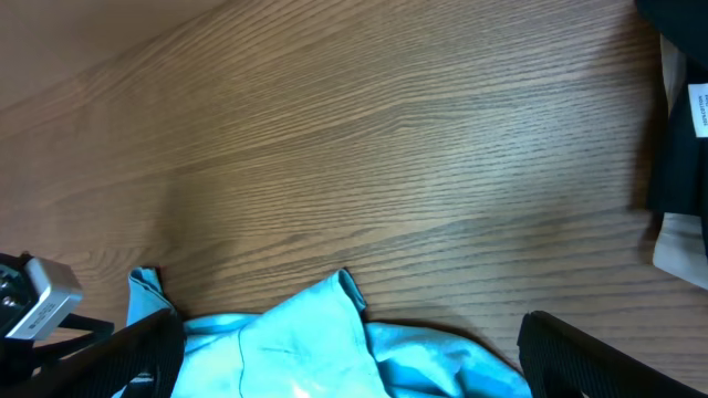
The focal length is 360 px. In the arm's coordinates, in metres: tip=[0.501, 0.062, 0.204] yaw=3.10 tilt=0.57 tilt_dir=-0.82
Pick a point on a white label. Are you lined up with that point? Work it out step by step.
White label: at (701, 114)
Going straight down, the gripper lands at: (461, 231)
Error right in the picture ≈ 0.114 m
Error up in the picture ≈ 0.071 m
Picture right, in the arm's axes = (cos(yaw), sin(yaw)) = (cos(3.10), sin(3.10)) = (-0.999, 0.042)
Picture up, in the arm's axes = (-sin(yaw), cos(yaw)) = (-0.042, -0.999)
Move = error right * picture right + error up * picture up = 0.114 * (-0.999, 0.042) + 0.071 * (-0.042, -0.999) = (-0.117, -0.066) m
Target = tip + move = (0.501, 0.062) + (-0.117, -0.066) = (0.384, -0.004) m
Length of the move = sqrt((-0.117)^2 + (-0.066)^2) = 0.134 m
Lined up (within 0.02 m)? 0.134 >= 0.02, so no
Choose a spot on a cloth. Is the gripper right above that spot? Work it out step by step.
Cloth: at (299, 352)
Going straight down, the gripper lands at: (461, 231)
Error right in the picture ≈ -0.140 m
Error up in the picture ≈ -0.119 m
Picture right, in the arm's axes = (cos(yaw), sin(yaw)) = (cos(3.10), sin(3.10)) = (-0.999, 0.042)
Picture up, in the arm's axes = (-sin(yaw), cos(yaw)) = (-0.042, -0.999)
Move = error right * picture right + error up * picture up = -0.140 * (-0.999, 0.042) + (-0.119) * (-0.042, -0.999) = (0.145, 0.113) m
Target = tip + move = (0.501, 0.062) + (0.145, 0.113) = (0.646, 0.175) m
Length of the move = sqrt(0.145^2 + 0.113^2) = 0.184 m
Lined up (within 0.02 m)? 0.184 >= 0.02, so no
